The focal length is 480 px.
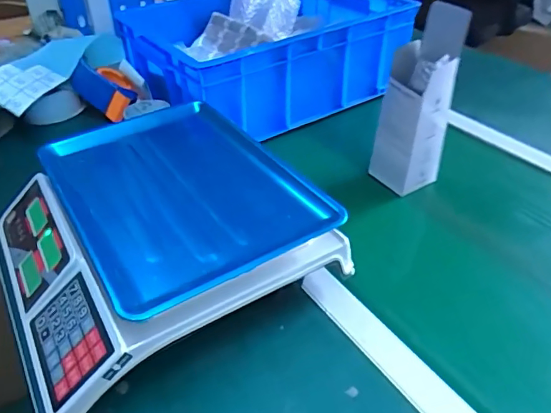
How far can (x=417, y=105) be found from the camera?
0.633 metres

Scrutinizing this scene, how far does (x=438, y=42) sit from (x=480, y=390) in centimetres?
41.7

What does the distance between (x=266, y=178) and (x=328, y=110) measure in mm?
394

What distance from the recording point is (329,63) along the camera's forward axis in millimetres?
839

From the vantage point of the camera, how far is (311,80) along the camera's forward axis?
0.845m

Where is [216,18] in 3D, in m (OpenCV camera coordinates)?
(-0.123, -0.394, 0.992)

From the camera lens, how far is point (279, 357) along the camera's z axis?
496mm

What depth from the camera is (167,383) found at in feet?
1.568

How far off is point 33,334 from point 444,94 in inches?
22.43

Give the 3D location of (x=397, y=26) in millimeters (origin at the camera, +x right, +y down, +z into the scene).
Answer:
(223, -331, 888)

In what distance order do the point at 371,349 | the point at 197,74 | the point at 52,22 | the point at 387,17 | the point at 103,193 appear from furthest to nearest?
1. the point at 52,22
2. the point at 387,17
3. the point at 197,74
4. the point at 103,193
5. the point at 371,349

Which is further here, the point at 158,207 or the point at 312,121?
the point at 312,121

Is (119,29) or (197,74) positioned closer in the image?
(197,74)

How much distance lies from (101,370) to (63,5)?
1021 millimetres

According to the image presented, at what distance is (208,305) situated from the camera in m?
0.453

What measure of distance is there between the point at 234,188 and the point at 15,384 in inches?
39.23

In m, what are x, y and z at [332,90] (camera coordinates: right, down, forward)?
(0.103, -0.213, 0.882)

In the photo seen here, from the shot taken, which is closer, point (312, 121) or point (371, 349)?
point (371, 349)

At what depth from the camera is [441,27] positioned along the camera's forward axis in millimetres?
628

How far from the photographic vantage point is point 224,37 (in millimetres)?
985

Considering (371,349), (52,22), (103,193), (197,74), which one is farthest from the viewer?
(52,22)

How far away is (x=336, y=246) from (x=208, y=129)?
247mm

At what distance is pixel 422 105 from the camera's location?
62.6cm
